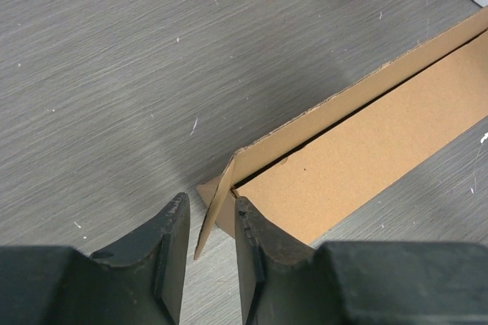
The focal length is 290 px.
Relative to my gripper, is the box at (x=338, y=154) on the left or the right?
right
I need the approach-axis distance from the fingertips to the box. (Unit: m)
0.054 metres
